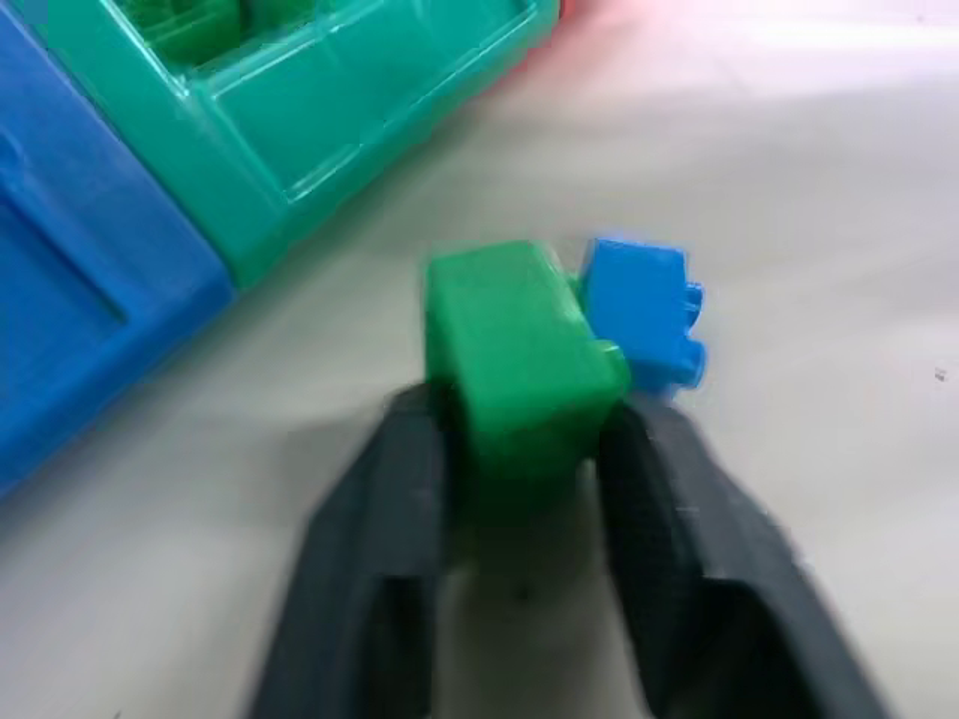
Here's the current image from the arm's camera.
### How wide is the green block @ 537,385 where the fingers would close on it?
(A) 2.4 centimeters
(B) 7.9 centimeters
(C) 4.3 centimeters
(A) 2.4 centimeters

